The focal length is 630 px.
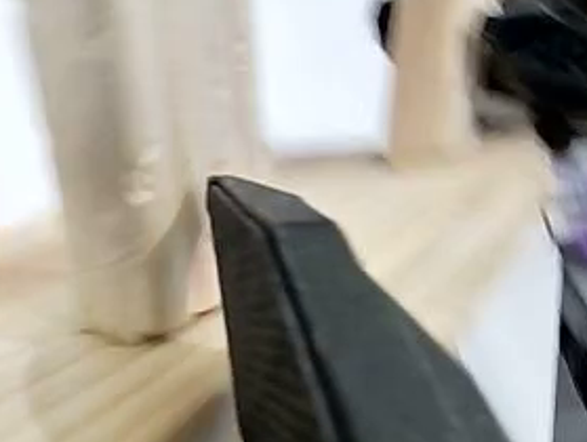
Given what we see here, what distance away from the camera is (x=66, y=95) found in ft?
0.303

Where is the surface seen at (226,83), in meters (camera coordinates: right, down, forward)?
(-0.012, -0.024, 0.111)

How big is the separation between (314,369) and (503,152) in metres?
0.231

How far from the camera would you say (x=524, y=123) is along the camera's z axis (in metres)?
0.291

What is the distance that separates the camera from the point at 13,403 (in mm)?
96

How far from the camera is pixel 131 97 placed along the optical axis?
3.63 inches

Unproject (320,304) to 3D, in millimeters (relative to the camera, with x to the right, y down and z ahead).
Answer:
(3, 8, 68)

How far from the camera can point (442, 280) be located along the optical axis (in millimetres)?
171

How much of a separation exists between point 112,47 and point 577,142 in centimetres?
24.7

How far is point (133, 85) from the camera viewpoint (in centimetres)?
9.2

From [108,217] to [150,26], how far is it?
3.1 centimetres

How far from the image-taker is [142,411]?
0.314 feet

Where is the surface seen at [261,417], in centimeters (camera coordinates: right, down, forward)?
(-0.4, 2.2, 7.5)

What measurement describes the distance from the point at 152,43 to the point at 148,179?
0.069ft

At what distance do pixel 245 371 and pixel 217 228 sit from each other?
0.024 m

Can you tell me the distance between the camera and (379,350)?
0.217ft

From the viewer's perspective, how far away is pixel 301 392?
0.063 m

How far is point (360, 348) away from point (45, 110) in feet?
0.201
